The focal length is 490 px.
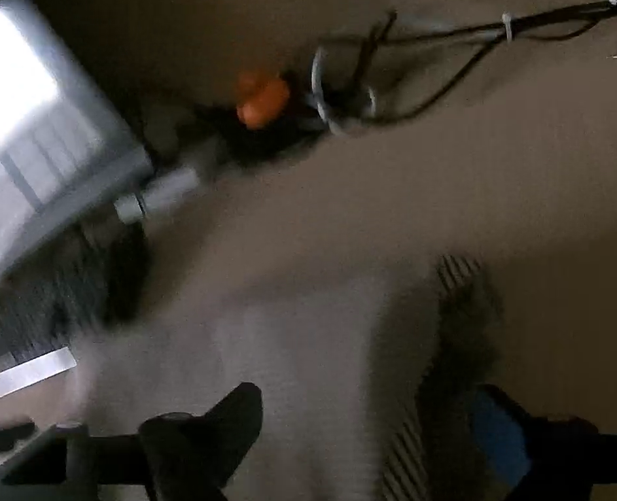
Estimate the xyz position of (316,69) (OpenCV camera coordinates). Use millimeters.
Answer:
(4, -139, 357)

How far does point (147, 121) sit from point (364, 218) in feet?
1.121

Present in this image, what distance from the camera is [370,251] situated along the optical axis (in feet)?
1.008

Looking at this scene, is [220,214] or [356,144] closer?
[356,144]

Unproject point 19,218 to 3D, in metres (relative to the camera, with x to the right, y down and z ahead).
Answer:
(-0.376, -0.045, 0.551)

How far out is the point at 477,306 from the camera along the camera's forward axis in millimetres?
233

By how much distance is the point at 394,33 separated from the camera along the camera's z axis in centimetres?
35.0

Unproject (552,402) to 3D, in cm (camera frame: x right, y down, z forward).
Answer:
(10.2, 6.4, 18.0)

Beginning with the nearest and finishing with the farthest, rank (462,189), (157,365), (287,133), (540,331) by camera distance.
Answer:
1. (540,331)
2. (462,189)
3. (157,365)
4. (287,133)

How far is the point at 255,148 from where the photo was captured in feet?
1.521

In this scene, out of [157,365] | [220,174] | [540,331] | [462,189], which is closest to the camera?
[540,331]

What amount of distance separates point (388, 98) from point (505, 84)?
0.111m

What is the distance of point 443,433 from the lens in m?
0.200

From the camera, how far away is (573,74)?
11.27 inches

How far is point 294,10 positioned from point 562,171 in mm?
284

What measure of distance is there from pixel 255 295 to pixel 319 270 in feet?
0.186

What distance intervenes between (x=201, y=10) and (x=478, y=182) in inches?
12.52

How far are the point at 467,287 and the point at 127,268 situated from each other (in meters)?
0.355

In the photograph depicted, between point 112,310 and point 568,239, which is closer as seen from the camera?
point 568,239

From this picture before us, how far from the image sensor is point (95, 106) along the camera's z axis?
38.2 cm

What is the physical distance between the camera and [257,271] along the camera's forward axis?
1.212 ft

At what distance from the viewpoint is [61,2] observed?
43.6 centimetres
